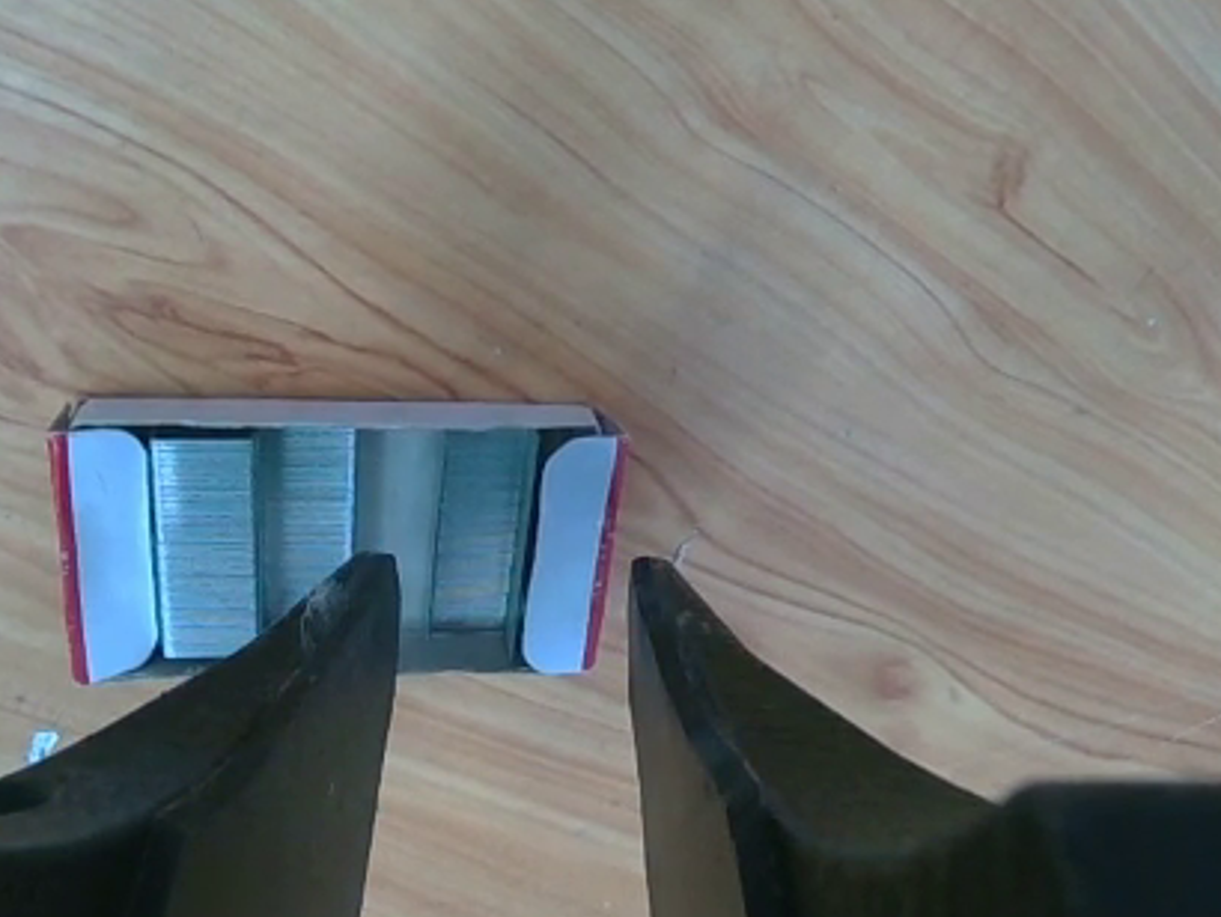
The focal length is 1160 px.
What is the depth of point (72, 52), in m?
0.129
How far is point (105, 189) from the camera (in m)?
0.136
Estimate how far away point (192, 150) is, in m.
0.136
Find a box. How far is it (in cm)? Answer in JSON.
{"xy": [206, 510], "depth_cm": 14.5}
